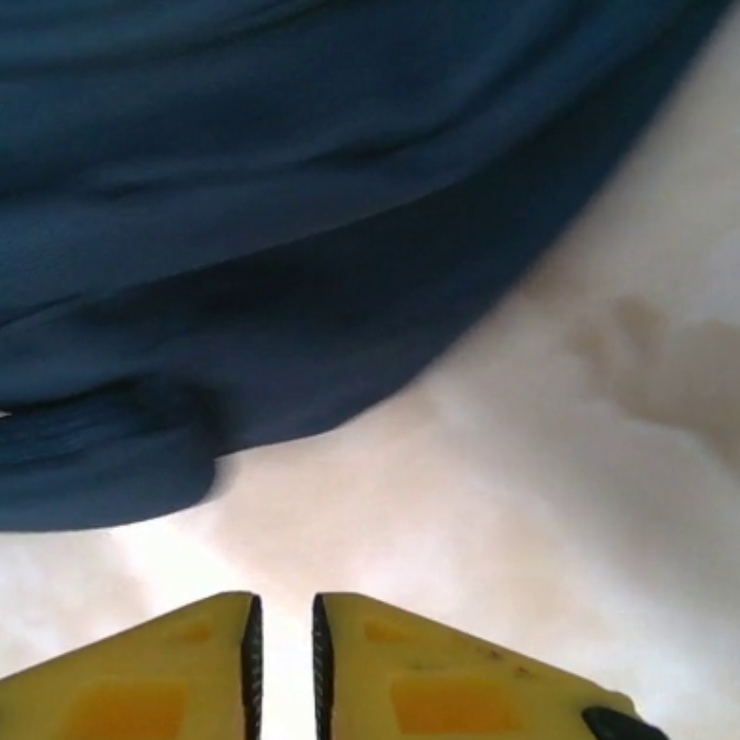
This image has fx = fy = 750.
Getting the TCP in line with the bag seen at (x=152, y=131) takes 2.1 centimeters left and 5.2 centimeters up.
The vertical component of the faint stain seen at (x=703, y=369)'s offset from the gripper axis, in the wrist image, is 0.5 centimeters up.
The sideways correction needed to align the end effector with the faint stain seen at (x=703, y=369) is 8.2 centimeters right.
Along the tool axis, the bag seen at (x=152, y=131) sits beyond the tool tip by 5.2 centimeters.
